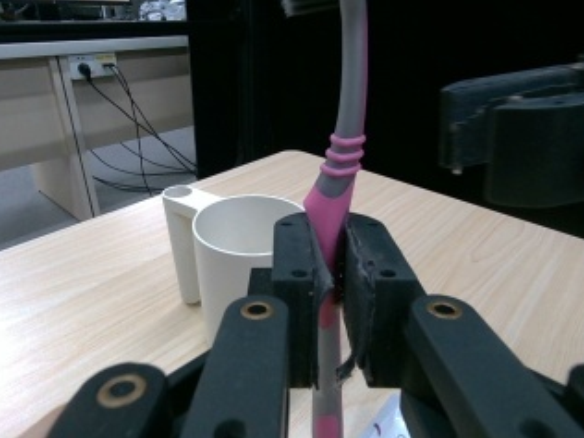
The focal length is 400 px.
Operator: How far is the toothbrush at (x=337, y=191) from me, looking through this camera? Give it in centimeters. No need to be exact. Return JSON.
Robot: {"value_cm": 9}
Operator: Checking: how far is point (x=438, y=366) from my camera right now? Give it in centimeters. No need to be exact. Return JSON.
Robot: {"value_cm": 5}
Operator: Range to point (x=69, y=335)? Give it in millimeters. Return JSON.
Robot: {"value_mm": 292}
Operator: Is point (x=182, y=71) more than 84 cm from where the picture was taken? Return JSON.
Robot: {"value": true}
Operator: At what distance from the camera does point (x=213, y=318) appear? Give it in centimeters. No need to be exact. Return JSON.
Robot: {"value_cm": 26}
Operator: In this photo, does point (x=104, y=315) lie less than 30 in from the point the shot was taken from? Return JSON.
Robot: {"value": true}
